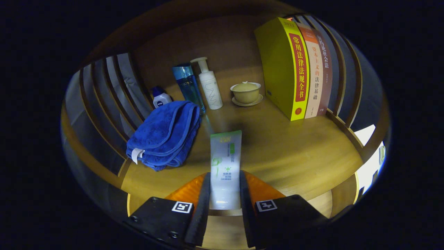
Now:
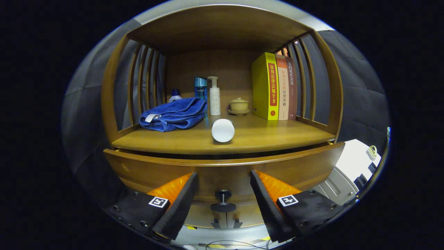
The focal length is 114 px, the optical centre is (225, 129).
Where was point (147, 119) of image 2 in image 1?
[133, 158]
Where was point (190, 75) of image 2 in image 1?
[167, 64]
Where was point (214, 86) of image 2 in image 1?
[205, 71]
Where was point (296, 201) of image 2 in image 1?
on the gripper
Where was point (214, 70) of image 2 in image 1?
[200, 47]
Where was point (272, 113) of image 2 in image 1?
[298, 111]
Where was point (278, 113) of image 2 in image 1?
[306, 110]
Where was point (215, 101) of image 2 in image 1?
[212, 91]
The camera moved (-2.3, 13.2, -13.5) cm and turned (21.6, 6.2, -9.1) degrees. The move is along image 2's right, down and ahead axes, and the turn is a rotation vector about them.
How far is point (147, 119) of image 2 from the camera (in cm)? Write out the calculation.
Match in image 1: (133, 158)
Lens distortion: too large to triangulate
Depth by eye ≈ 25.8 cm
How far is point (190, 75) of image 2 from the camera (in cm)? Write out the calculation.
Match in image 1: (167, 64)
Lens distortion: too large to triangulate
Depth by eye ≈ 47.7 cm
